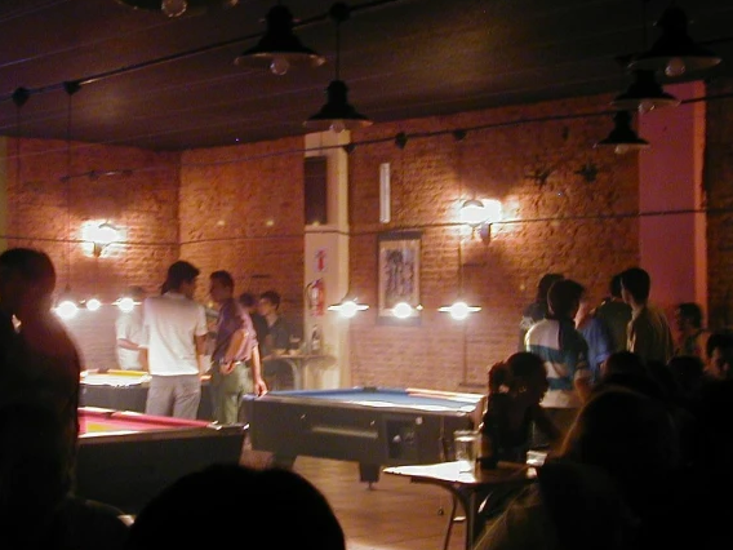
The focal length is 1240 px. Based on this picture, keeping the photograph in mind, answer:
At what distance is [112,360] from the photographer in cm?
1489

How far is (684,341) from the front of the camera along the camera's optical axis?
32.8 ft

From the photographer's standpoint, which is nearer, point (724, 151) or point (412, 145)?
point (724, 151)

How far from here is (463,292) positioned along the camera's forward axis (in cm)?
1260

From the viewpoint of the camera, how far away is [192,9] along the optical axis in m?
4.84

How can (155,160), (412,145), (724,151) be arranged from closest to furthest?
(724,151) < (412,145) < (155,160)

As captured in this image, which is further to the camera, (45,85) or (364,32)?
(45,85)

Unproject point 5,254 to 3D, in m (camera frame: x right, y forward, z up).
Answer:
(-1.22, 4.15, 0.07)

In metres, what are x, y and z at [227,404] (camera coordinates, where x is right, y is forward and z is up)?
(-1.15, 10.22, -1.07)

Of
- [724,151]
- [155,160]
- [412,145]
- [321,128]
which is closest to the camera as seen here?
[321,128]

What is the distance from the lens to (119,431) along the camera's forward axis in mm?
6743

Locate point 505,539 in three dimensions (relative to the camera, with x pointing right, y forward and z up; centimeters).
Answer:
(28, 248, -52)

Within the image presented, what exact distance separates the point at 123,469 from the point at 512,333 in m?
6.34

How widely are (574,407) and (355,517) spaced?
2.13 meters

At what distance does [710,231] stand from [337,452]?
4.01 meters

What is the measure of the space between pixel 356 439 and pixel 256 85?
3.63 m

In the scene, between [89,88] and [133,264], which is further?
[133,264]

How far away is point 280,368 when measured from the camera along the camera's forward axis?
13519 mm

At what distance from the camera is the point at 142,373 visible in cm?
1185

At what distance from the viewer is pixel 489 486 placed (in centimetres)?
495

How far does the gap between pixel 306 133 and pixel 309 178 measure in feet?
1.72

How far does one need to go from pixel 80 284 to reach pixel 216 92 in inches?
175

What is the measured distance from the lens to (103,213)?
49.0ft
